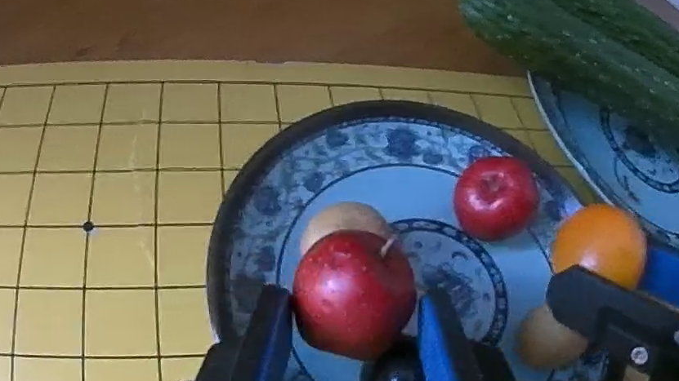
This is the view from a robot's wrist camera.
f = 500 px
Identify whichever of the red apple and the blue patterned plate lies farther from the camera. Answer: The blue patterned plate.
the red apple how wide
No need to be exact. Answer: 3 cm.
